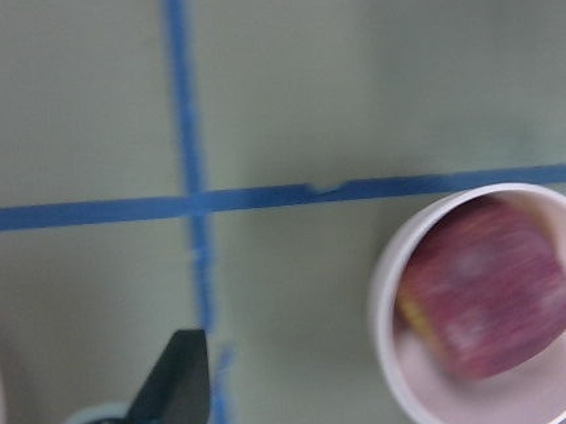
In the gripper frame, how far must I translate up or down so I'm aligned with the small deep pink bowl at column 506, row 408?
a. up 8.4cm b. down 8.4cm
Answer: b. down 8.4cm
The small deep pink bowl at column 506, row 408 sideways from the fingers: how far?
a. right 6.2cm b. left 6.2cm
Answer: a. right 6.2cm
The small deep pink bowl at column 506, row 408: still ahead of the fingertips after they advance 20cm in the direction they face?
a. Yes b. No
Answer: b. No
